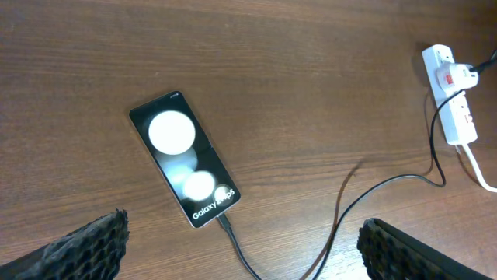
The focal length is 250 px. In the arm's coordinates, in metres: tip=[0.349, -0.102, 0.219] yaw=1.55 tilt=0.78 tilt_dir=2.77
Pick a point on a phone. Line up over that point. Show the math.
Phone: at (203, 187)
Going straight down, the gripper lands at: (187, 215)
Offset right in the picture ≈ 0.016 m
Offset up in the picture ≈ 0.033 m
Picture right, in the arm's axes = (cos(yaw), sin(yaw)) = (cos(1.55), sin(1.55)) = (0.021, 1.000)
Picture up, in the arm's axes = (-sin(yaw), cos(yaw)) = (-1.000, 0.021)
Move = offset right × picture right + offset up × picture up = 0.016 × (0.021, 1.000) + 0.033 × (-1.000, 0.021) = (-0.033, 0.017) m
Target = tip + move = (0.349, -0.102) + (-0.033, 0.017) = (0.316, -0.085) m
Length of the move = √((-0.033)² + 0.017²) = 0.037 m
Lined up before the move (within 0.02 m)? 0.037 ≥ 0.02, so no
